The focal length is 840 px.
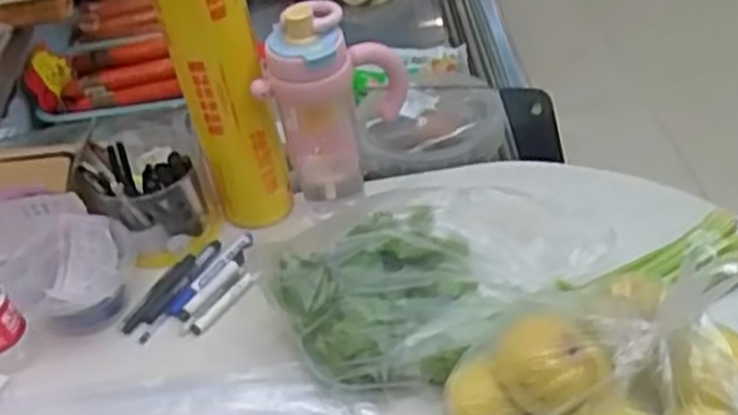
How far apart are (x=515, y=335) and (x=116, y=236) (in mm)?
498

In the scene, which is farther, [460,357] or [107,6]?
[107,6]

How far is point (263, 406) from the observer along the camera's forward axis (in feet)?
2.798

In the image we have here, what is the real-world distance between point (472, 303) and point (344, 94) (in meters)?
0.292

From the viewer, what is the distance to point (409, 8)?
2.206 meters

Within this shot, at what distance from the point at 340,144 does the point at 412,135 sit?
272 millimetres

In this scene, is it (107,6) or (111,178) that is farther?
(107,6)

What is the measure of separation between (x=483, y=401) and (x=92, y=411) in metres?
0.416

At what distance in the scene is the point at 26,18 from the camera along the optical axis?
147.9 cm

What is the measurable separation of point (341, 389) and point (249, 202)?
35.0cm

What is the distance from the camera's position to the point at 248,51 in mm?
943

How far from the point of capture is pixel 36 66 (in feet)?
5.309

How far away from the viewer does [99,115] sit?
1564 millimetres

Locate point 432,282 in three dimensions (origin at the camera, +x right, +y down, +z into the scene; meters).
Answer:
(0.068, 0.081, 0.887)

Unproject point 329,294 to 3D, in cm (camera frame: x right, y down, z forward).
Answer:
(-4.0, 8.9, 84.8)

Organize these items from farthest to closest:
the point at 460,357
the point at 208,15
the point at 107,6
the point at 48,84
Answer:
the point at 107,6
the point at 48,84
the point at 208,15
the point at 460,357

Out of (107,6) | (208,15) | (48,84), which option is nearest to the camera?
(208,15)

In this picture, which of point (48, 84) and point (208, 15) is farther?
point (48, 84)

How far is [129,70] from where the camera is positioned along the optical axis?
158.1 centimetres

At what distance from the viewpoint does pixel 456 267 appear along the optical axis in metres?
0.915

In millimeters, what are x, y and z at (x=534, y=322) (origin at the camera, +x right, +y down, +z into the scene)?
(162, 112, 804)

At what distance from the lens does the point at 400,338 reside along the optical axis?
2.670 ft

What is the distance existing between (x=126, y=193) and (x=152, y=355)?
192 millimetres
